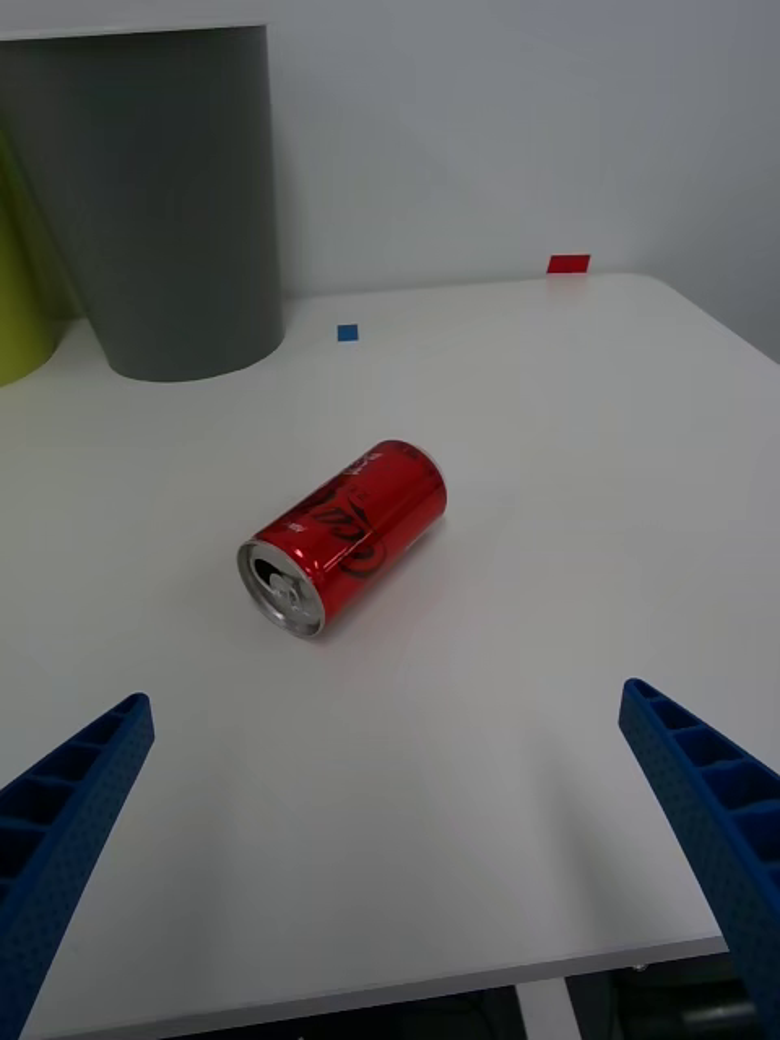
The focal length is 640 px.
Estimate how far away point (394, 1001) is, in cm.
19.0
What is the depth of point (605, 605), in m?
0.306
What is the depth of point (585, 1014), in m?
0.196
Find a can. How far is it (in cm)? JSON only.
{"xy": [343, 535], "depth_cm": 28.4}
